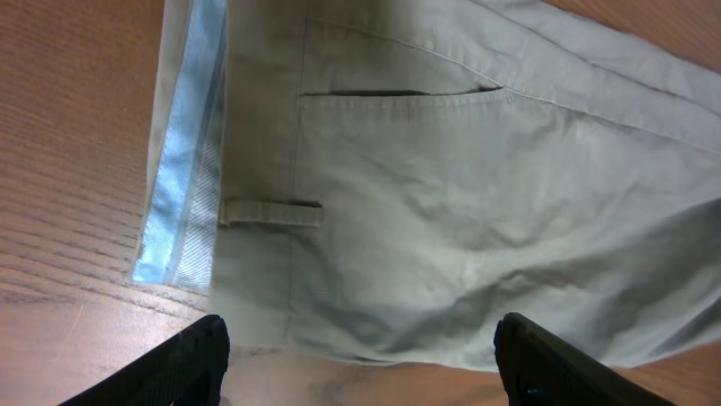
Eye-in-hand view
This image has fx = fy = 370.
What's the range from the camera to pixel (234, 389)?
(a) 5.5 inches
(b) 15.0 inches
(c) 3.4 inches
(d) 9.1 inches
d
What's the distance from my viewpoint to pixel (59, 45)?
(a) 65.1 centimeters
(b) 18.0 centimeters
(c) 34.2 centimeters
b
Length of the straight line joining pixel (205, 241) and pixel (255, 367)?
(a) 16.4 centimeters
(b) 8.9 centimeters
b
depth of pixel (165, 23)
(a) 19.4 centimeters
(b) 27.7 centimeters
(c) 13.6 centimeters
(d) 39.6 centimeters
a
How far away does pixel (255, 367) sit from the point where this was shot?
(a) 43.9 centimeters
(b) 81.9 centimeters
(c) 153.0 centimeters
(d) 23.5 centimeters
d
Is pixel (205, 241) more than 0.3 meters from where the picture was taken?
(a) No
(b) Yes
a
